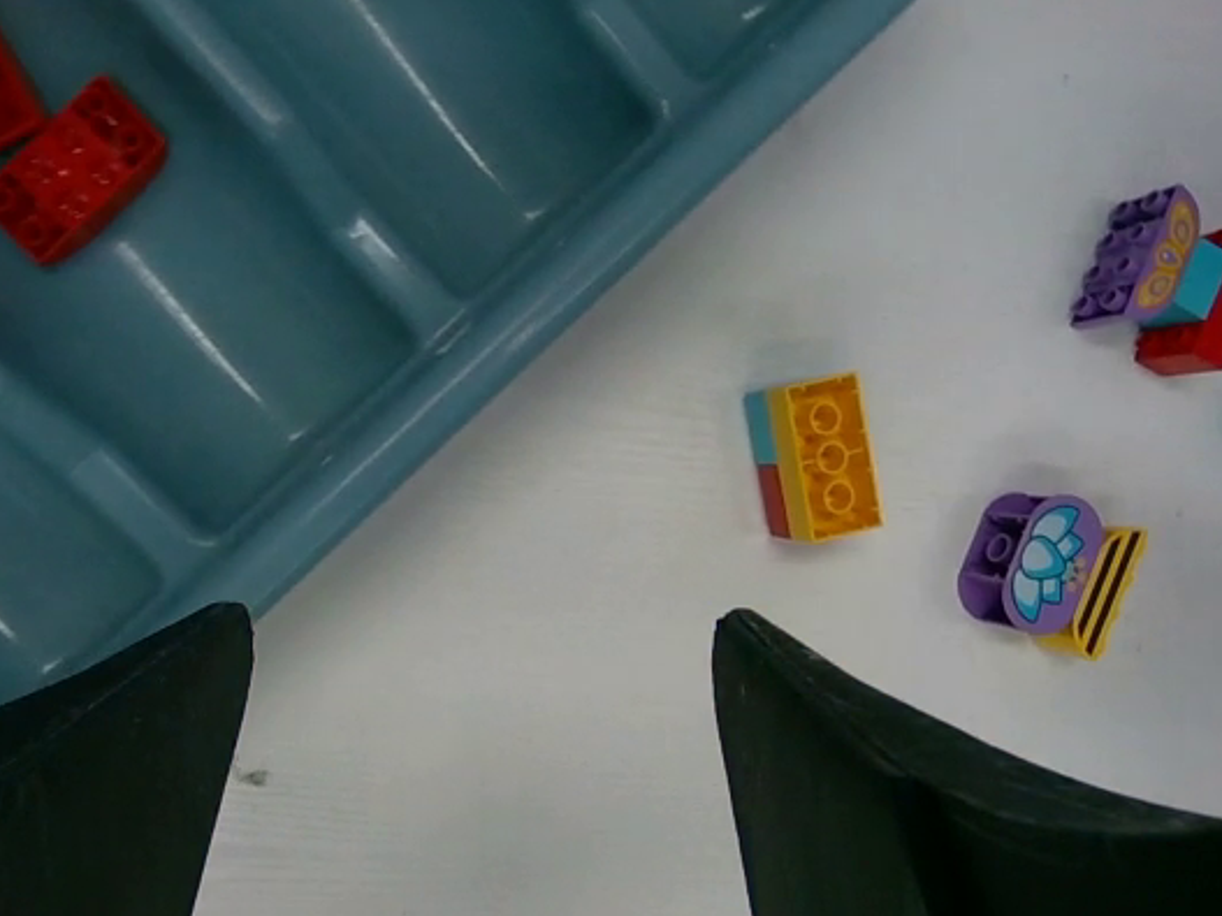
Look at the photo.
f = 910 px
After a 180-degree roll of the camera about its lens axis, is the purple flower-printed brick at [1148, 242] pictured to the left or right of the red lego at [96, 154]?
left

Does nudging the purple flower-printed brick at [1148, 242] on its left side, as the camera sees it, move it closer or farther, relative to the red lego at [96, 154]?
farther

